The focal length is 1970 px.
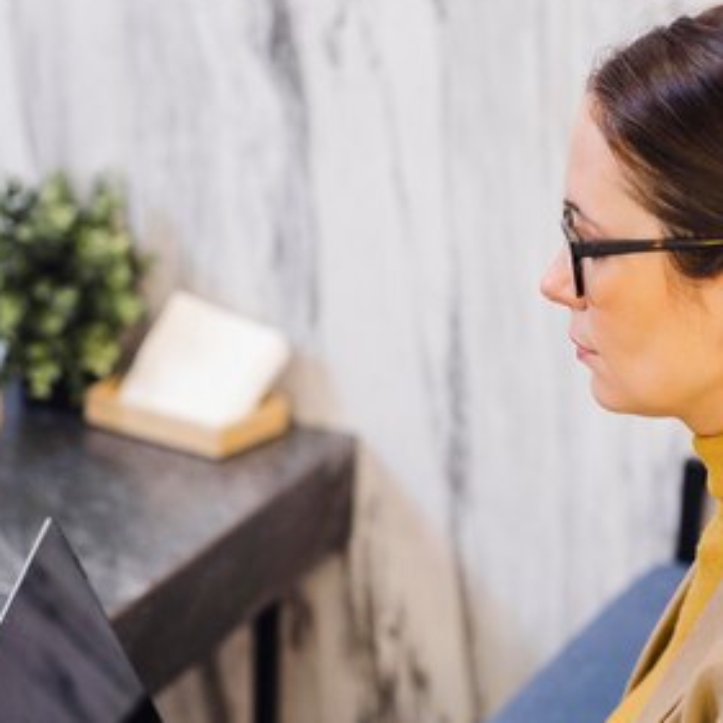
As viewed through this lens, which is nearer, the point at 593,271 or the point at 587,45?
the point at 593,271

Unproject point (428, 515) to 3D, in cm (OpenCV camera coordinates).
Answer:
(8, 19, 239)

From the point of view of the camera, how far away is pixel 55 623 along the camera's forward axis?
4.80 ft

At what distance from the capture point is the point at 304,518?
91.3 inches

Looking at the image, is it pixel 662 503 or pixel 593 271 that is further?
pixel 662 503

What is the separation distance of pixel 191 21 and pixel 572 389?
2.01ft

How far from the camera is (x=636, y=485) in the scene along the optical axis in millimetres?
2257

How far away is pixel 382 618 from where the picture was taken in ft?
8.09

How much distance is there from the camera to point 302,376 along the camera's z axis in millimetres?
2402

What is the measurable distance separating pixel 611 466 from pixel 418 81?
488 millimetres

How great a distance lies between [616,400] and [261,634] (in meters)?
1.27

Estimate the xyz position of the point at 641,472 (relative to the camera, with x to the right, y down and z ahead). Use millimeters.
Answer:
(322, 127, 2248)

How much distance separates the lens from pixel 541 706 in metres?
1.99

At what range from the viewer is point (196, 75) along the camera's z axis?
2.34 metres

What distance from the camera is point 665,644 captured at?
133 centimetres

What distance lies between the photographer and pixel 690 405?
1228mm

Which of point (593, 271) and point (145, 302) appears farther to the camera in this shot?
point (145, 302)

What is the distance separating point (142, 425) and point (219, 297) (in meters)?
0.20

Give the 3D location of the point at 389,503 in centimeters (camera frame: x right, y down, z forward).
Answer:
(3, 17, 240)

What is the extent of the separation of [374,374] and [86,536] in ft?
1.47

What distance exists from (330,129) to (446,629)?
0.63 meters
